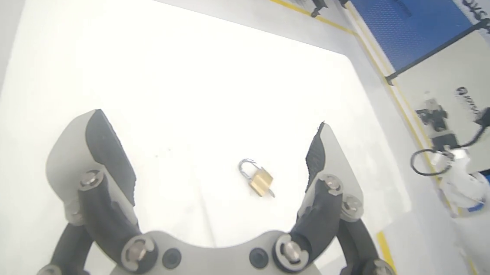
Query: I'd like the real length of the padlock, please. (Unit: centimeters)
Result: Roughly 9.3 centimeters
